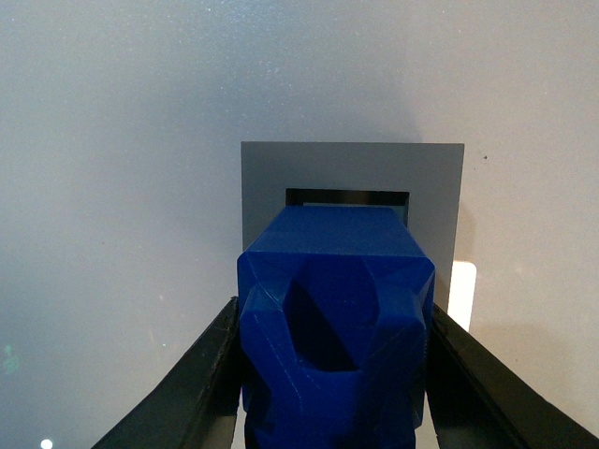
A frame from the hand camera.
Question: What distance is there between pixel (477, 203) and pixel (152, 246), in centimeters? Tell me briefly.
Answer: Around 22.0 cm.

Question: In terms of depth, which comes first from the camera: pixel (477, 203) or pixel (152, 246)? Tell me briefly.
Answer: Pixel (477, 203), by the look of it.

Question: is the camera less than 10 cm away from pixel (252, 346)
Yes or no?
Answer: Yes.

